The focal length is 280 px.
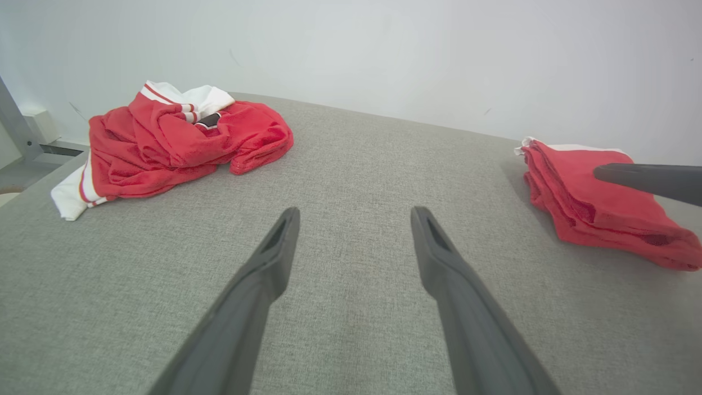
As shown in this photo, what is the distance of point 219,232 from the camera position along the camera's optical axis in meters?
0.23

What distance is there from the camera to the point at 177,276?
198 mm

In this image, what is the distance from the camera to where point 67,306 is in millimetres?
177

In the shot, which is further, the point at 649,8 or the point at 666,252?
the point at 649,8

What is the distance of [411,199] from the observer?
282mm

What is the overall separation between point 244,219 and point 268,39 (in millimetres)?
504

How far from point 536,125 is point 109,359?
0.79 metres

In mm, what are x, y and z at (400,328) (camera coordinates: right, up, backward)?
(36, -93, -189)

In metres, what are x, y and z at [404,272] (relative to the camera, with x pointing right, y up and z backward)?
(0.044, -0.061, -0.218)

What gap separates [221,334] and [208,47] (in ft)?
2.34

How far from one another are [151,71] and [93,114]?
9.71 inches

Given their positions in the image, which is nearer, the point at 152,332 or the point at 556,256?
the point at 152,332

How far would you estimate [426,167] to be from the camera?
1.096 ft

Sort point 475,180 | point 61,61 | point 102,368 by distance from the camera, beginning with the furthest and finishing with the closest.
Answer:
1. point 61,61
2. point 475,180
3. point 102,368

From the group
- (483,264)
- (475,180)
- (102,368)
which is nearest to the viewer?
(102,368)

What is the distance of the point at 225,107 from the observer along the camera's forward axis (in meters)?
0.33

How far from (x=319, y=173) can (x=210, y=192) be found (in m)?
0.11

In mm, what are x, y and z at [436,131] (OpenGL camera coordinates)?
(140, 106, -445)

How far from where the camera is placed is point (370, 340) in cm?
18.2

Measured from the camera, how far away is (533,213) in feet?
0.96

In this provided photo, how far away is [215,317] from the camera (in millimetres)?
63

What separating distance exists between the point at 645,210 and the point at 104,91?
1.04m

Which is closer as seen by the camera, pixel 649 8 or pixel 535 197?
pixel 535 197
